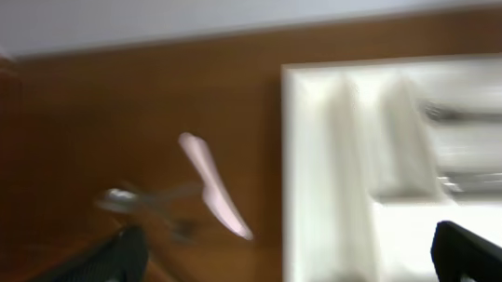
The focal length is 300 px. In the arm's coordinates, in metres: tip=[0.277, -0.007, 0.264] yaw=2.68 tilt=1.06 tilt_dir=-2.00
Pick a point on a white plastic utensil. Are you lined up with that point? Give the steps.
White plastic utensil: pixel (217, 199)
Going straight down, the gripper lands: below the image
Error right in the image ≈ -0.112 m
Error up in the image ≈ 0.125 m
Image right, in the arm's axes = (cos(yaw), sin(yaw)) = (cos(2.68), sin(2.68)) = (-0.895, 0.445)
Image up, in the arm's axes = (-sin(yaw), cos(yaw)) = (-0.445, -0.895)
Move = error right × image right + error up × image up = -0.112 × (-0.895, 0.445) + 0.125 × (-0.445, -0.895) = (0.045, -0.162) m
New position = tip + move = (0.277, -0.007) + (0.045, -0.162) = (0.322, -0.169) m
Length of the move = √(0.045² + (-0.162)²) = 0.168 m
Lined up (within 0.02 m)? 0.168 ≥ 0.02, so no
